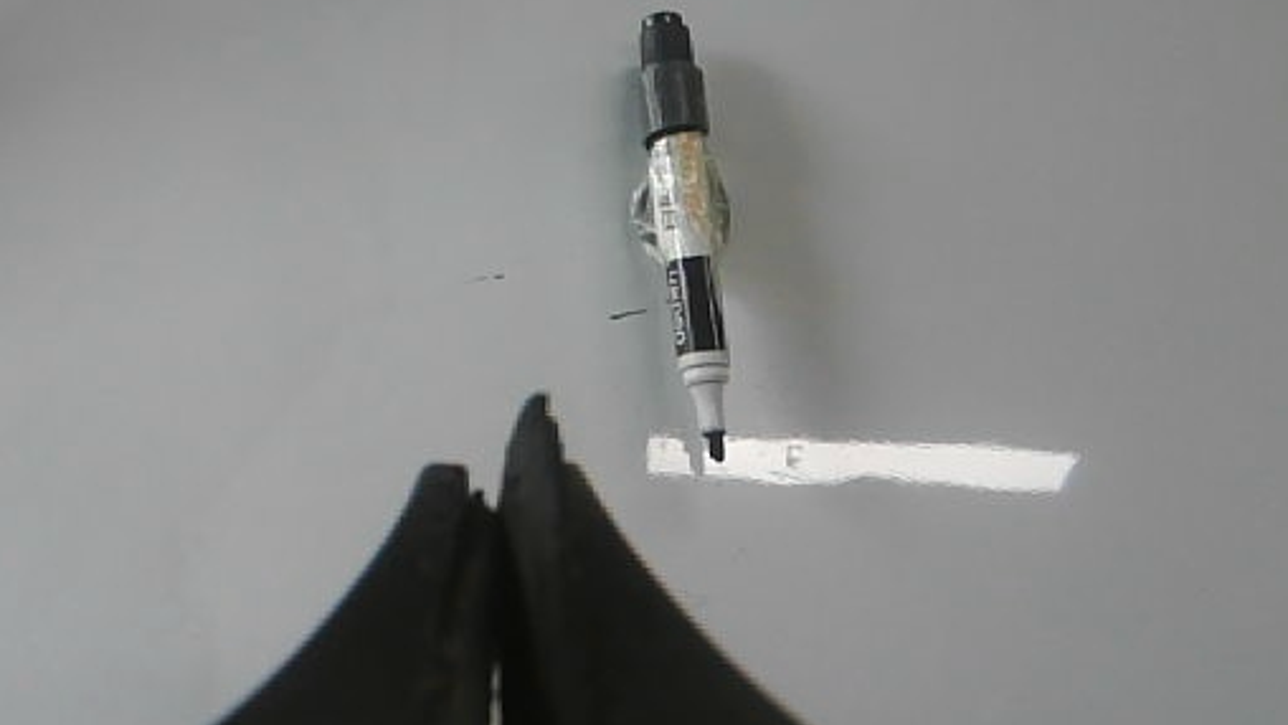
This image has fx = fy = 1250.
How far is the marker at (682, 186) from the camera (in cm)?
38.5
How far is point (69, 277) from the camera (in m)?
0.390
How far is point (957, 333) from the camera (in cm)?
38.2
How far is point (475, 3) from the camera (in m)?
0.409
